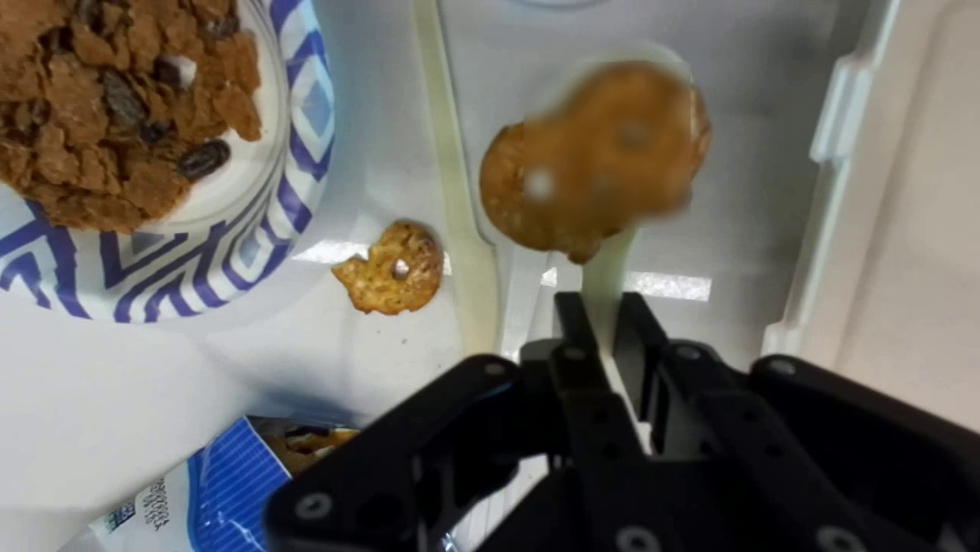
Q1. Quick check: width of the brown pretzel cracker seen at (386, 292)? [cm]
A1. Something like 4.1 centimeters.

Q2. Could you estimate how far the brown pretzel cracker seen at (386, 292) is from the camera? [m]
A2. Maybe 0.216 meters.

